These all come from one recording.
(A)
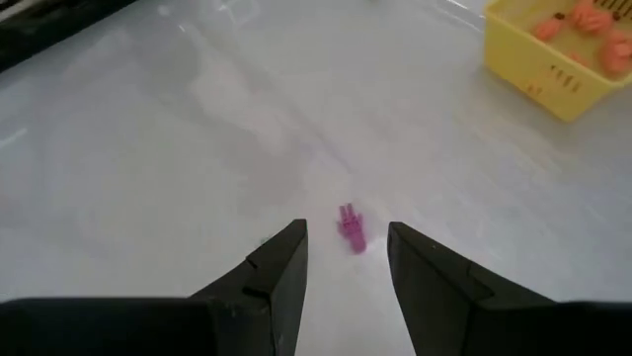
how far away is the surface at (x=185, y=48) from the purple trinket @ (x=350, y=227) around 11.4 inches
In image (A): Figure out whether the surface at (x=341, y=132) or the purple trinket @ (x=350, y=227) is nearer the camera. the purple trinket @ (x=350, y=227)
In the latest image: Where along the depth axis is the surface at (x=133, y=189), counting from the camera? around 11.4 inches
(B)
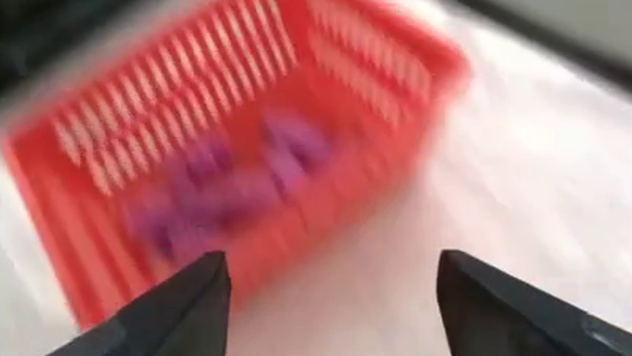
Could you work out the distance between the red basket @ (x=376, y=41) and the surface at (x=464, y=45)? around 3.4 inches
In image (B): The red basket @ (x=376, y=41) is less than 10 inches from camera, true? yes
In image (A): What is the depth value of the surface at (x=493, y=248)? around 8.9 inches
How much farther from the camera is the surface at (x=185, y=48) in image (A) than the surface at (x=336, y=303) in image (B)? 6.8 inches
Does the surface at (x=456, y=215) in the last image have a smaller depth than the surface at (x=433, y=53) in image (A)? yes
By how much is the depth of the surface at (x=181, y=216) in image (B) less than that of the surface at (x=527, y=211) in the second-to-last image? 1.3 inches
